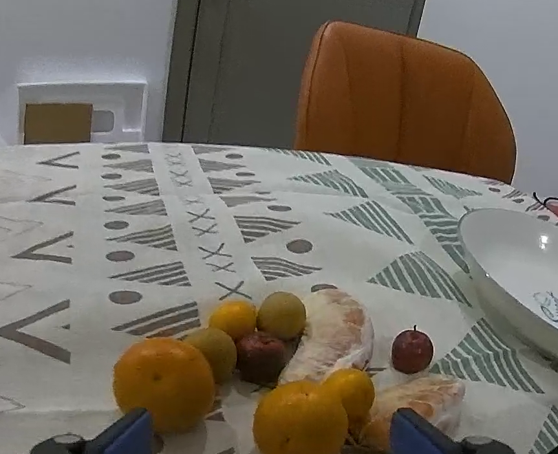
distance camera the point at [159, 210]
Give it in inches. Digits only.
14.3

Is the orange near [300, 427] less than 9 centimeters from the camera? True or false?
False.

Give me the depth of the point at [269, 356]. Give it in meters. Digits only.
0.228

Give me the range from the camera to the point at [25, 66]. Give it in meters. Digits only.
1.432

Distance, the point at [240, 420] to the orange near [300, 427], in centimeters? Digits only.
4.1

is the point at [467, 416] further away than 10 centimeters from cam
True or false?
True.

